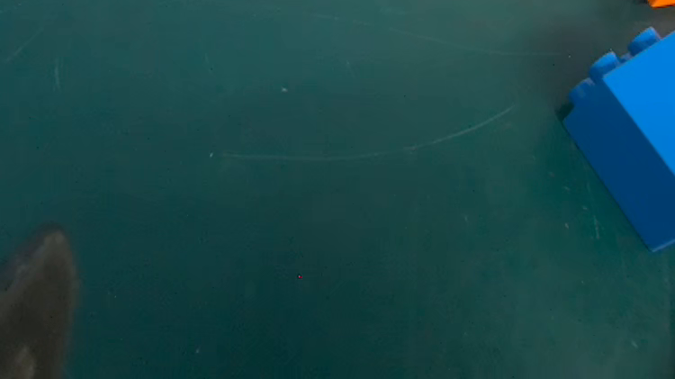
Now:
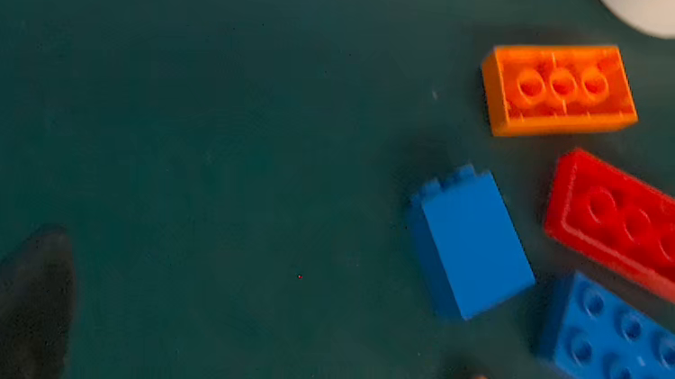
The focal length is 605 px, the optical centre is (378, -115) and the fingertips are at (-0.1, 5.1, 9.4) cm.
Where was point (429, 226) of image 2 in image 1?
[619, 102]
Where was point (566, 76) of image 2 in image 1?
out of view
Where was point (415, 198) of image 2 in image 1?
[583, 85]
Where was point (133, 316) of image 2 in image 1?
[214, 317]
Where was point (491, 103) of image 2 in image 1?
out of view
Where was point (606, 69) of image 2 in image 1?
out of view
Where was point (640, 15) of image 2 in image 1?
out of view
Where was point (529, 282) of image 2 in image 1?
out of view
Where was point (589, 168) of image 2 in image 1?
out of view
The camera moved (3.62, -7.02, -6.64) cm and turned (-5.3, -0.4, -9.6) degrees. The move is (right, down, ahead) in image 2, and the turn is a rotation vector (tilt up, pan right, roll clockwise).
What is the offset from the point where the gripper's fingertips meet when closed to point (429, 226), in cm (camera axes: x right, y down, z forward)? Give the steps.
Match in image 1: (619, 102)
Lens distortion: small
With the camera's turn undone = (619, 102) rotated by (5.3, 0.4, 9.6) degrees = (582, 77)
Shift in x = 582 − 429 = 153 px
Pixels from centre = 582 − 378 = 204 px
Depth = (focal length × move right − pixels from centre × move ahead) ÷ shift = (605 × 3.62 − 204 × (-6.64)) ÷ 153 = (2190.1 − (-1354.56)) ÷ 153 = 3544.66 ÷ 153 = 23.2 cm
Right of the camera ≈ 2.0 cm
Down from the camera ≈ 12.1 cm
From the fingertips = (right, down, depth) − fingertips = (2.0, 12.1, 23.2) − (-0.1, 5.1, 9.4) = (2.1, 7.0, 13.8) cm
Between the fingers? no
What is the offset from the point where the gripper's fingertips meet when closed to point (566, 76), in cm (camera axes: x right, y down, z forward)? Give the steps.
Match in image 1: out of view, so can't triangulate
Estimated depth ≈ 27.6 cm
Right of the camera ≈ 8.6 cm
Down from the camera ≈ 8.1 cm
From the fingertips = (right, down, depth) − fingertips = (8.6, 8.1, 27.6) − (-0.1, 5.1, 9.4) = (8.7, 3.0, 18.2) cm
Between the fingers? no
